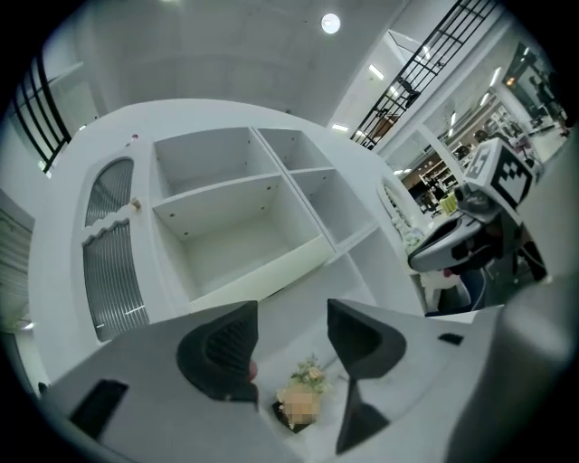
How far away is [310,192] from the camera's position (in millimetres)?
681

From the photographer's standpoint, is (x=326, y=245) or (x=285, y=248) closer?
(x=326, y=245)

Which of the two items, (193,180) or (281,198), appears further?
(193,180)

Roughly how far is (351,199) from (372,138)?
441.7cm

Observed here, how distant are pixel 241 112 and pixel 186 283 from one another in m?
1.532

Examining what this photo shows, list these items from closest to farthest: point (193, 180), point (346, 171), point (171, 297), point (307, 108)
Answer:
point (171, 297) → point (193, 180) → point (346, 171) → point (307, 108)

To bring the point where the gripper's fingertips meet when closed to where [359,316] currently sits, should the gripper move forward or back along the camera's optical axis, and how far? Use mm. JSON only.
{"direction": "back", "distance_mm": 49}

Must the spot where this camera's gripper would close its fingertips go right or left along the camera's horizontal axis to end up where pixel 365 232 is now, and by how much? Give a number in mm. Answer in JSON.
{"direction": "right", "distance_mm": 268}

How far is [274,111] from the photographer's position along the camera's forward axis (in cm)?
129.2

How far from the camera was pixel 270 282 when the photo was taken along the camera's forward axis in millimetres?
258

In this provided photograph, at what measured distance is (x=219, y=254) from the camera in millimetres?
487

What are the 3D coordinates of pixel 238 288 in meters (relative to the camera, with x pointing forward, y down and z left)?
(0.237, 0.108, 0.101)

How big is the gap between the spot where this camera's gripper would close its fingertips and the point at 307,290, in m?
0.504

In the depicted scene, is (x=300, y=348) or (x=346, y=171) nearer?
(x=300, y=348)

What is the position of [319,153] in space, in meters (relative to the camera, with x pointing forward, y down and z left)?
(0.617, -0.387, -0.139)

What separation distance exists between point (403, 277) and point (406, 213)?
1153 millimetres

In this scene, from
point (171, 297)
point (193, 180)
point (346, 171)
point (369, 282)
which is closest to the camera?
point (171, 297)

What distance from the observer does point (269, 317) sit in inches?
18.44

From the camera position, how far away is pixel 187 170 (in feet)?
1.665

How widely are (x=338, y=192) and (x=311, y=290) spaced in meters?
0.471

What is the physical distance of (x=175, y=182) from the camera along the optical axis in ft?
1.673

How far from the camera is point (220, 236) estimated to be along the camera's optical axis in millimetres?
513

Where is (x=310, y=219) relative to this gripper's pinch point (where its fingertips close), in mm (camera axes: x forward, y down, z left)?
(292, -89, -49)

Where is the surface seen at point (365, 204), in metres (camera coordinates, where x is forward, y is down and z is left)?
(0.538, -0.112, -0.313)

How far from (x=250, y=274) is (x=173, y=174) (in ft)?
1.997

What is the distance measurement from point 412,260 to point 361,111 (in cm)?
524.6

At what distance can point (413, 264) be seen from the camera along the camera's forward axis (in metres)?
0.142
